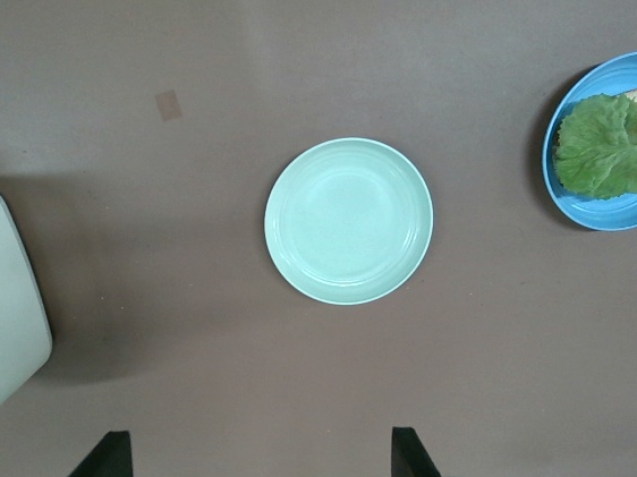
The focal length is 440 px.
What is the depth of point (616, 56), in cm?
49.3
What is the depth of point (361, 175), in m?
0.516
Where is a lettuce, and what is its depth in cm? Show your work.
Pixel: (602, 154)
Opposite edges: (602, 94), (602, 197)
Apparent size = 197 - 94 = 103 px
Physical size ≈ 11.3 cm
Distance from the camera = focal length × physical size / apparent size = 440 × 11.3 / 103 = 48.3 cm
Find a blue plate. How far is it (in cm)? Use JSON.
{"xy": [625, 74], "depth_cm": 49.1}
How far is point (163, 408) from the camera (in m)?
0.608
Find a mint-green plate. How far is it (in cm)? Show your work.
Pixel: (348, 221)
Opposite edges: (265, 221), (432, 221)
Apparent size = 432 - 265 = 167 px
Physical size ≈ 19.9 cm
Distance from the camera = focal length × physical size / apparent size = 440 × 19.9 / 167 = 52.4 cm
